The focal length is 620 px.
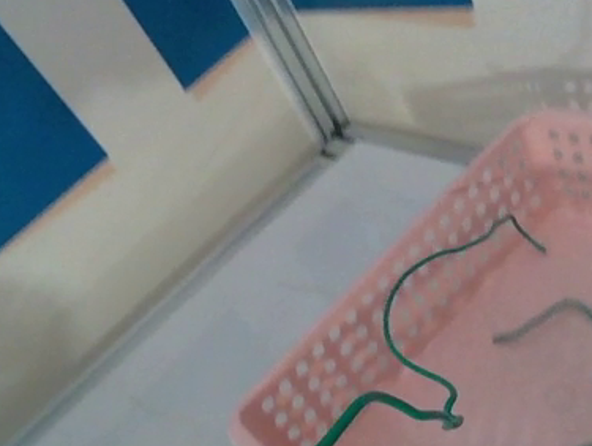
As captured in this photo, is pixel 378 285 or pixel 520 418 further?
pixel 378 285

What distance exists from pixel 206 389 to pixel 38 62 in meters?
0.34

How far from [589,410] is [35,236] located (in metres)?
0.52

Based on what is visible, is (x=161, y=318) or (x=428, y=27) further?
(x=161, y=318)

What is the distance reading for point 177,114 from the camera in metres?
0.67

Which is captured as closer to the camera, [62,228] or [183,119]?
[62,228]

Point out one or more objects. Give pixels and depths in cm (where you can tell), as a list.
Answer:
- grey cable (558, 307)
- green cable (389, 328)
- pink basket (355, 351): 39.1 cm

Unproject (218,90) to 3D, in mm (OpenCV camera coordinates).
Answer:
(-86, -144, 694)

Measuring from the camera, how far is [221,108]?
0.70m

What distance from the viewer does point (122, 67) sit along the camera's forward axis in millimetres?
630

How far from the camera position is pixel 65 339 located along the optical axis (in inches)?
26.14

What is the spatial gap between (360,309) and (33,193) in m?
0.39

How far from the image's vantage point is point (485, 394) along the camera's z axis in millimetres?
375

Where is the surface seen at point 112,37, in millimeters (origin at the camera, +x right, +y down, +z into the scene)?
(-181, -182, 619)

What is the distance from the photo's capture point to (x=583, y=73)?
0.44 meters

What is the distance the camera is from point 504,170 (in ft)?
1.41

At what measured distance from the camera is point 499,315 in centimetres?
41.4

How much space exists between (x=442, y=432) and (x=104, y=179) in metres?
0.44
